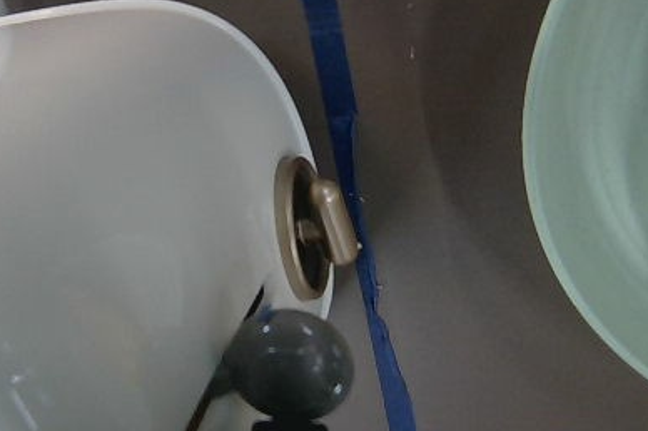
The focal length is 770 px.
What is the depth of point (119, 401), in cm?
12.9
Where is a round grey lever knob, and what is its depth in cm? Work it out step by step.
Position in the image: (289, 366)
Opposite edges: (233, 336), (346, 392)
Size in the image = √((346 - 233)² + (392 - 336)²) = 126 px
Actual size ≈ 2.6 cm
Depth = focal length · actual size / size in the image = 770 · 2.6 / 126 = 15.9 cm
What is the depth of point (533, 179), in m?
0.209
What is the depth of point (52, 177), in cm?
14.2
